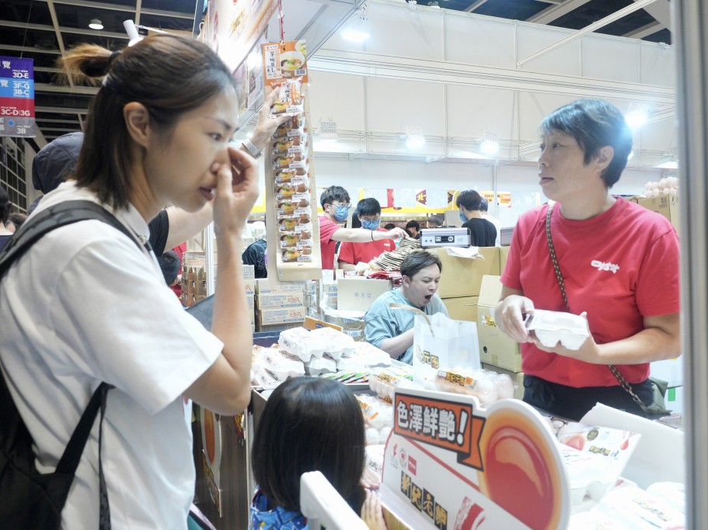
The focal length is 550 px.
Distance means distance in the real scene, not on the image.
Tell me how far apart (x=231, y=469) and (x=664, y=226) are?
2048mm

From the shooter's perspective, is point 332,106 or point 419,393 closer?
point 419,393

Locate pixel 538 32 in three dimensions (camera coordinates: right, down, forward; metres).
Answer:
(3.41, -4.32, 10.14)

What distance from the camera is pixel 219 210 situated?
1.05m

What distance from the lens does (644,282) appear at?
5.00 ft

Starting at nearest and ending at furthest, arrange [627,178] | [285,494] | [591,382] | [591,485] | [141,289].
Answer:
[141,289]
[591,485]
[285,494]
[591,382]
[627,178]

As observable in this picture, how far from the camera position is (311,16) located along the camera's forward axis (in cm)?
257

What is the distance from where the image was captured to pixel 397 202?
11302mm

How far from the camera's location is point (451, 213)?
11089mm

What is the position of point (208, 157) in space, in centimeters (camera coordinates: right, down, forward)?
(-26, -20, 101)

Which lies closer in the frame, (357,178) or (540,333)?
(540,333)

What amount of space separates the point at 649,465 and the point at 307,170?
151 centimetres

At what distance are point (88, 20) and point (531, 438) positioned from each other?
31.9ft

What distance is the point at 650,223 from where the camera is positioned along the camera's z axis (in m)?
1.55

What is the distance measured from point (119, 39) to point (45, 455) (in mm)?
10118

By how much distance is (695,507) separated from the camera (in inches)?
20.2

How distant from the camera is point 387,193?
436 inches

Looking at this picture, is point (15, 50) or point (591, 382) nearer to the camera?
point (591, 382)

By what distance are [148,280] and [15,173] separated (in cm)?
1568

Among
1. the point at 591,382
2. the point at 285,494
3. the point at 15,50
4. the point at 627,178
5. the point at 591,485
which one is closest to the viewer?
the point at 591,485

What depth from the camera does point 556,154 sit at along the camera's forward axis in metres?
1.64

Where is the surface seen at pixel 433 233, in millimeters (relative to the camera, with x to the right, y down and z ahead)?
(575, -225, 3980)

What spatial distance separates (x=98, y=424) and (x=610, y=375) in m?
1.37
